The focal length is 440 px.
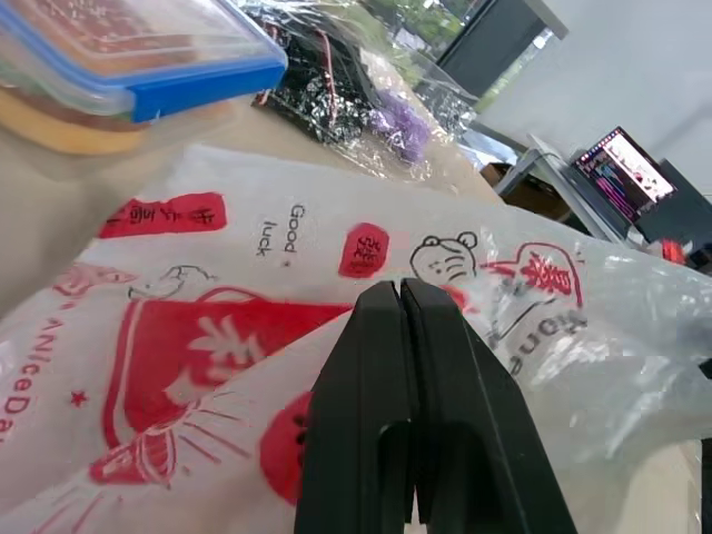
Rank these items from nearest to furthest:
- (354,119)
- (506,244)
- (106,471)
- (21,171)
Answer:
1. (106,471)
2. (506,244)
3. (21,171)
4. (354,119)

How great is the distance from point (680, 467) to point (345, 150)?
48.6 cm

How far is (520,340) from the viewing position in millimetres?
115

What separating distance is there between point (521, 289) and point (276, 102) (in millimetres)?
339

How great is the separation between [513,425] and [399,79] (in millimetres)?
520

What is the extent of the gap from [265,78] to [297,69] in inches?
4.24

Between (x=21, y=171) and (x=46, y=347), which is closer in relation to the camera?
(x=46, y=347)

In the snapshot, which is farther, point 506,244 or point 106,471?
point 506,244

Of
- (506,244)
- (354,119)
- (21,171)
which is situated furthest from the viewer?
(354,119)

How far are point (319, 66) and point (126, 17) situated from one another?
0.218 metres

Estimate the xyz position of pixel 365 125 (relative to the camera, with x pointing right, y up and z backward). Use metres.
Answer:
(0.010, 0.154, -0.464)

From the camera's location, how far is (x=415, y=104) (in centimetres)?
53.6

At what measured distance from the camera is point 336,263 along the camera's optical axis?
14.1 centimetres

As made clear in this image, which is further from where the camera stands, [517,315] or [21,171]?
[21,171]

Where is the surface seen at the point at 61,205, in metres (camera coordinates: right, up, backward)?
(-0.145, 0.032, -0.214)

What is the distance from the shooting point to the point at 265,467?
8.1 centimetres

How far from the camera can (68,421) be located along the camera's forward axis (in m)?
0.121

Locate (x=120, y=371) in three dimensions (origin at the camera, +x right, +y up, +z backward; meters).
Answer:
(-0.071, -0.030, -0.131)

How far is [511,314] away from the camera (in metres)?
0.120

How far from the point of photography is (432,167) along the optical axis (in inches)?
21.42

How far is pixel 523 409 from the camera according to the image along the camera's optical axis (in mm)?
63

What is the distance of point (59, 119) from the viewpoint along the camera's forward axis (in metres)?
0.208

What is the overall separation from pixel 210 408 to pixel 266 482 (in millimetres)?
26
